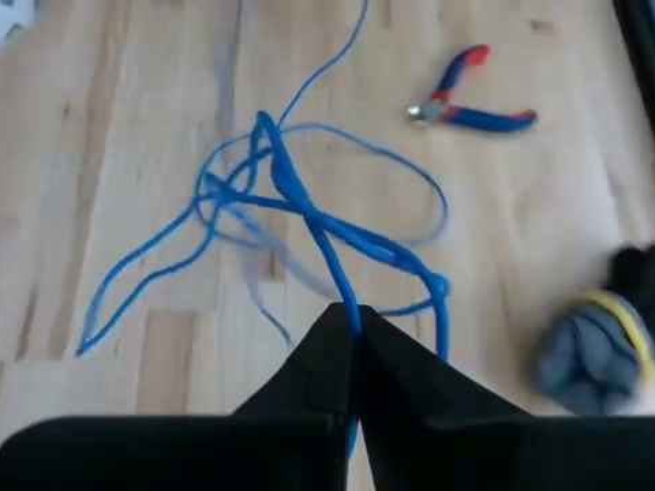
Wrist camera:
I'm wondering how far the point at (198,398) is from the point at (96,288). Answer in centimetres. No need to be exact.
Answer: 9 centimetres or so.
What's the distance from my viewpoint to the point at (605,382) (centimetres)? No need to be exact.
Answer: Close to 27 centimetres.
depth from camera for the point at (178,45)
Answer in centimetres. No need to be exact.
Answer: It's 34 centimetres away.
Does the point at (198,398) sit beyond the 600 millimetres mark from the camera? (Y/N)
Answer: N
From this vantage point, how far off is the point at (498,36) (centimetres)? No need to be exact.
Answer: Roughly 40 centimetres.
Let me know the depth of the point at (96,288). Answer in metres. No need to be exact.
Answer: Its depth is about 0.27 metres.
